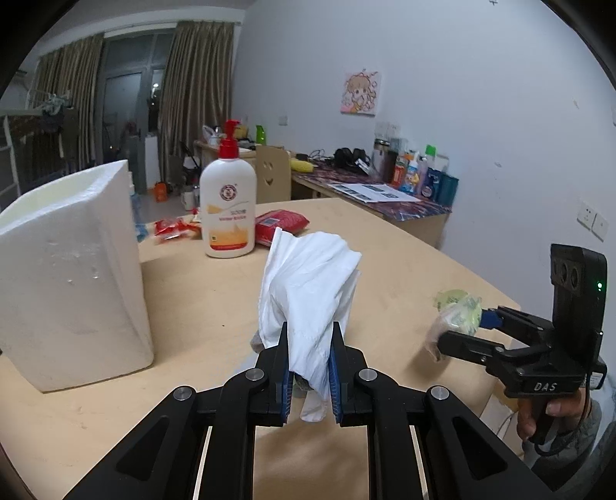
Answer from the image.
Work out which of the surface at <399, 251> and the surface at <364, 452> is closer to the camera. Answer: the surface at <364, 452>
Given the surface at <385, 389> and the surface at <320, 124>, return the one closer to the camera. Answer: the surface at <385, 389>
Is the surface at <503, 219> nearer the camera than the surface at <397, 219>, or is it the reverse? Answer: the surface at <397, 219>
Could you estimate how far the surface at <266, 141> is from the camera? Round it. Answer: 217 cm
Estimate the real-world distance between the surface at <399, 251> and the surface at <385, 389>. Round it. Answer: 41 cm
